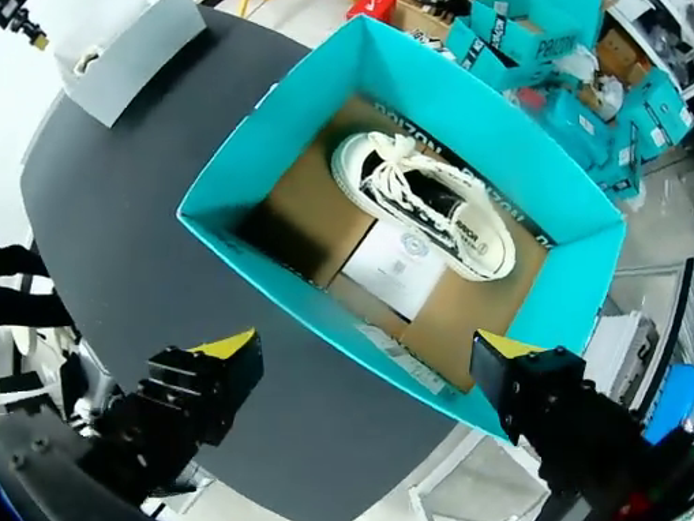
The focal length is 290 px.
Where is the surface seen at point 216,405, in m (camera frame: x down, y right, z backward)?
(0.047, -0.042, -0.076)

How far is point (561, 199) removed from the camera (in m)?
0.28

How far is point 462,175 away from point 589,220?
7.42 inches

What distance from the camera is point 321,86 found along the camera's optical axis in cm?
28.4

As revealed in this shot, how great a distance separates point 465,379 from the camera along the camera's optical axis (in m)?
0.36

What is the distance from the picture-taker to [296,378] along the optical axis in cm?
36.3

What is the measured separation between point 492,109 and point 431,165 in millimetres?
95

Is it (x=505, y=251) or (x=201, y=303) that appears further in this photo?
(x=201, y=303)

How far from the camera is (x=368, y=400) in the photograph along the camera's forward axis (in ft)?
1.19

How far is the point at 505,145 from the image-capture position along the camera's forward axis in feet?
0.90

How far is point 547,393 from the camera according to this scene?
5.8cm

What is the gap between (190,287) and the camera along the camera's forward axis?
36.9 centimetres

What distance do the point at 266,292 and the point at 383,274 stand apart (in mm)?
190

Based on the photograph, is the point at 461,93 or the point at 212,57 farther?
the point at 212,57

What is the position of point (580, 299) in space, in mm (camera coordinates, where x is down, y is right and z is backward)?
(53, 270, -252)

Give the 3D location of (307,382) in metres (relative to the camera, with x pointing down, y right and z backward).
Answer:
(0.166, -0.055, -0.362)

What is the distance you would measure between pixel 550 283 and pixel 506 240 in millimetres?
96

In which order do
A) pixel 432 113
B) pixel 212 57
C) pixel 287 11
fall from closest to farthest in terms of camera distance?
pixel 432 113 < pixel 212 57 < pixel 287 11

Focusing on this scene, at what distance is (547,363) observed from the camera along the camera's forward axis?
0.232 feet

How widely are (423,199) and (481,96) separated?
0.14m

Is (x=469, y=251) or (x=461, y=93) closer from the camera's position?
(x=461, y=93)

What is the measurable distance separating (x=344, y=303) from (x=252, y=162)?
0.20 m

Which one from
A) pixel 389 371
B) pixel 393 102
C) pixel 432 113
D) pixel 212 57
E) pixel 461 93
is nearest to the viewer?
pixel 389 371
